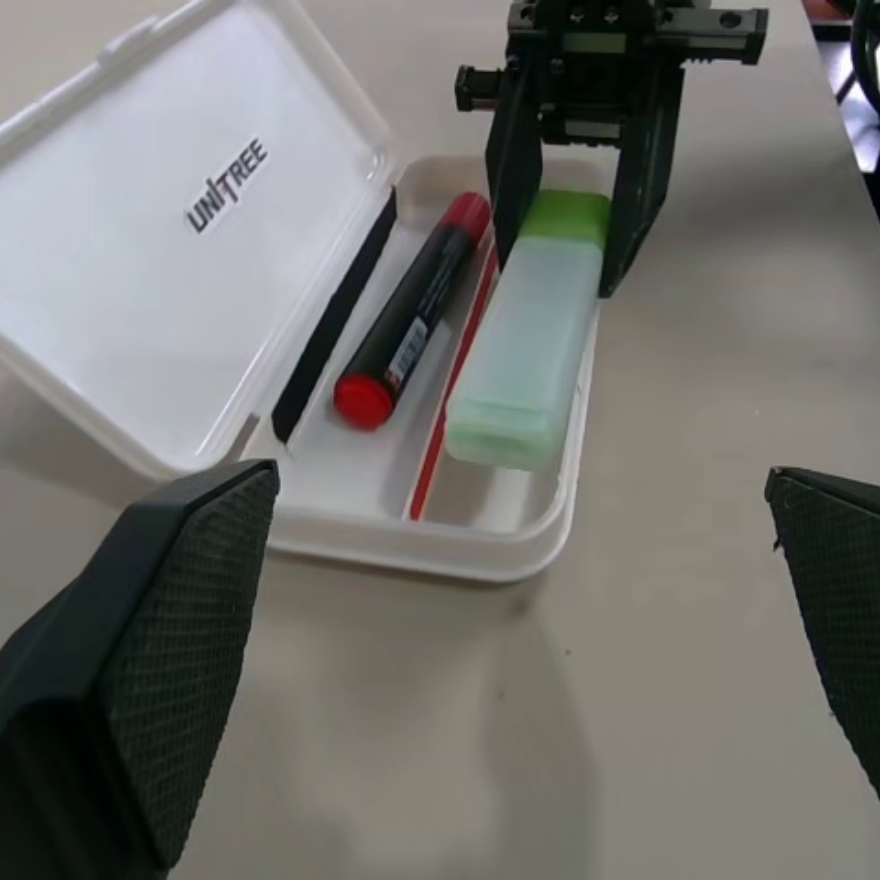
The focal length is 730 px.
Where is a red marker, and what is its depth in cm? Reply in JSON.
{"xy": [373, 384], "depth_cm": 21.8}
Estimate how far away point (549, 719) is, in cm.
16.7
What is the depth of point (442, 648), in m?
0.180
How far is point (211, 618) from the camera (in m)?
0.078
